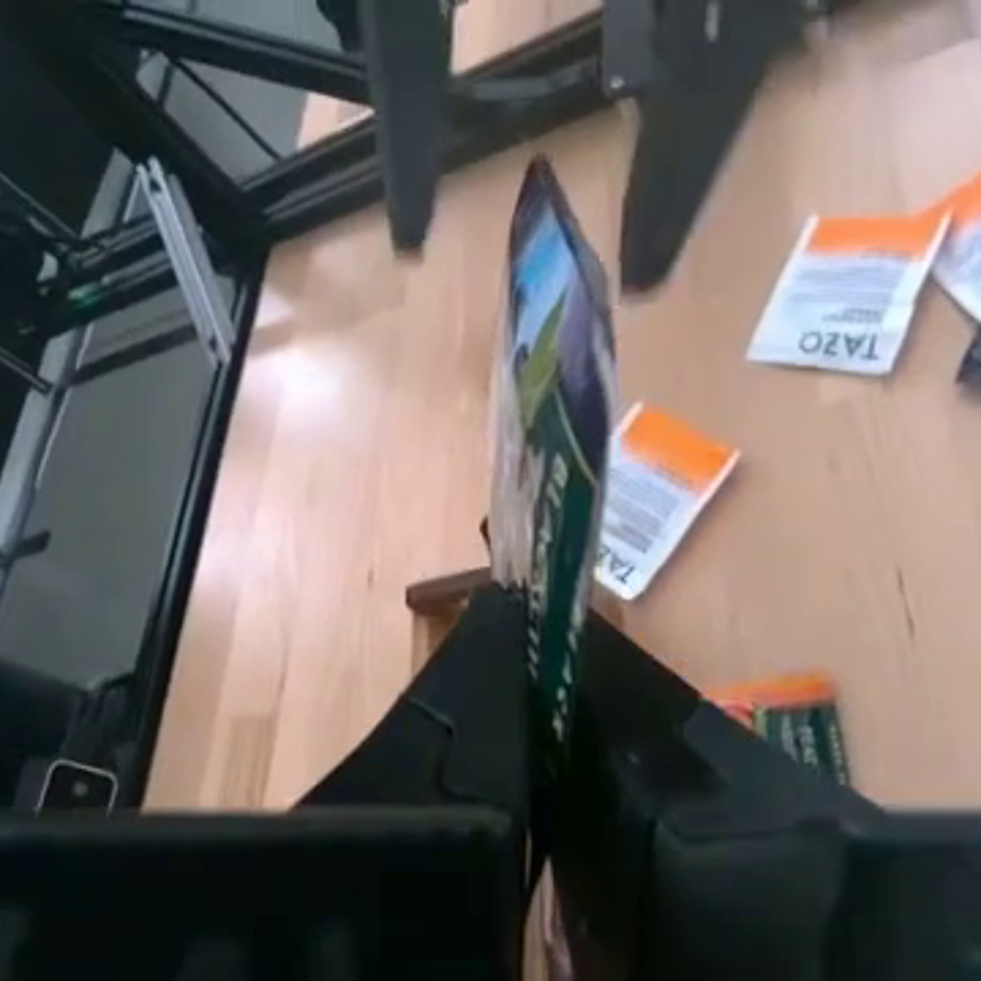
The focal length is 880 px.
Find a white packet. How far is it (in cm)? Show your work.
Pixel: (840, 312)
Opposite edges: (789, 265), (914, 312)
Size in pixels = √((914 − 789)² + (312 − 265)²) = 134 px
Real size ≈ 6.2 cm
Distance = focal length × real size ÷ size in pixels = 880 × 6.2 ÷ 134 = 40.7 cm
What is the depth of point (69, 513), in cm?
232.7
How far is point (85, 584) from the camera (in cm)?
213.8
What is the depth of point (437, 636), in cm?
38.1
